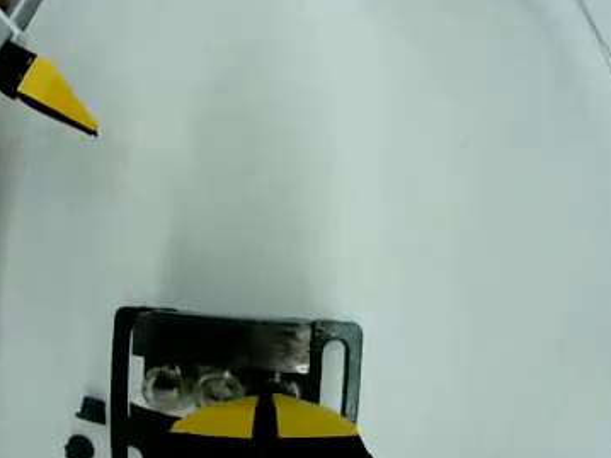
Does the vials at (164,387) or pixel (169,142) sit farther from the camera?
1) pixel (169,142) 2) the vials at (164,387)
1
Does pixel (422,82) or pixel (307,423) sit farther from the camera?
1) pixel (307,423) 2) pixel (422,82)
2
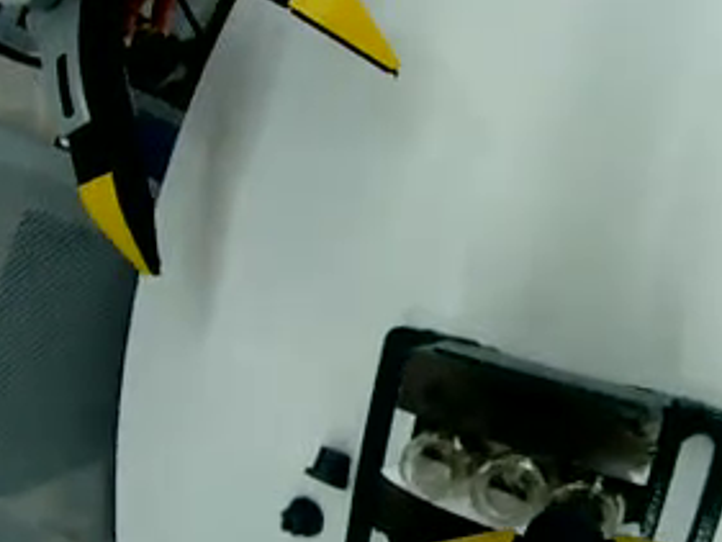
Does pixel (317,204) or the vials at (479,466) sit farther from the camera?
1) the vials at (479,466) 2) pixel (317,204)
2
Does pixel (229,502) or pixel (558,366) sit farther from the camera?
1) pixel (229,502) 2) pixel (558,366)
1
